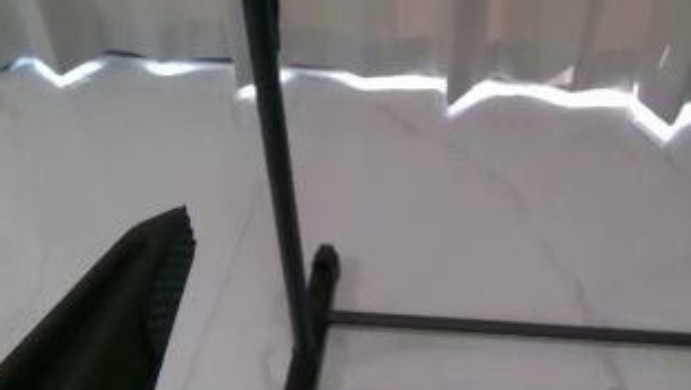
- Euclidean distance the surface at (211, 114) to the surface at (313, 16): 0.28 m.
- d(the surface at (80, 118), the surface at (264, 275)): 0.57 m.
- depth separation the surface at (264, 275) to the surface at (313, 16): 0.38 m.
